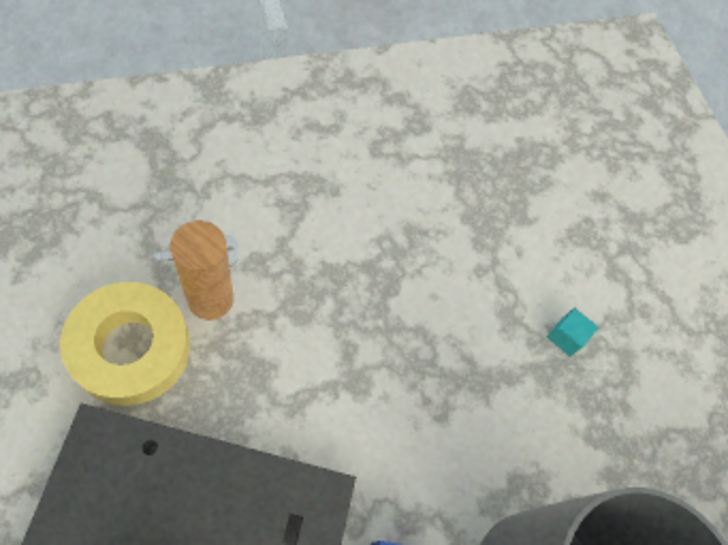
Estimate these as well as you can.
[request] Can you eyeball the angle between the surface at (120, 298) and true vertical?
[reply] 90 degrees
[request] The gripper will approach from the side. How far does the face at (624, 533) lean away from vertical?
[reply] 1 degree
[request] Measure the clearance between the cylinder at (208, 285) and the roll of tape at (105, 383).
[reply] 0.7 cm
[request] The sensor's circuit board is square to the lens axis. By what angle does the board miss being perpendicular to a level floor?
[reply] 63 degrees
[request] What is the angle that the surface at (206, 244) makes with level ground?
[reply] 0 degrees
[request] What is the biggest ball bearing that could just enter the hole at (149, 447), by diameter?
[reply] 0.8 cm
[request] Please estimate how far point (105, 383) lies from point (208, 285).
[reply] 7.7 cm
